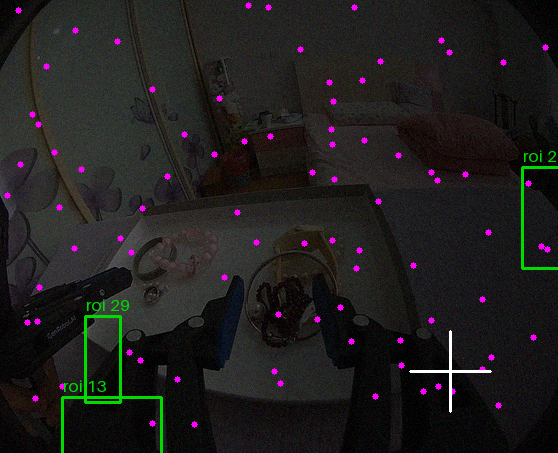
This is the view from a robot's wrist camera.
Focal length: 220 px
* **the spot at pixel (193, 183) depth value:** 156.3 cm
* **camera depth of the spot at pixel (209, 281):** 20.1 cm
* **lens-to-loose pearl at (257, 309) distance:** 15.7 cm
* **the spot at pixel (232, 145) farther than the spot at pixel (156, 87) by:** 85.9 cm
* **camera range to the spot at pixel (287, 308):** 14.2 cm
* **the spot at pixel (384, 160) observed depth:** 96.5 cm
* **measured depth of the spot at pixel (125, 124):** 85.0 cm
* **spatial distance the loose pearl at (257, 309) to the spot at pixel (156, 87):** 154.4 cm
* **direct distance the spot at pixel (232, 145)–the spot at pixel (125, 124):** 114.2 cm
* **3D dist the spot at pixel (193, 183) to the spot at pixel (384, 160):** 134.0 cm
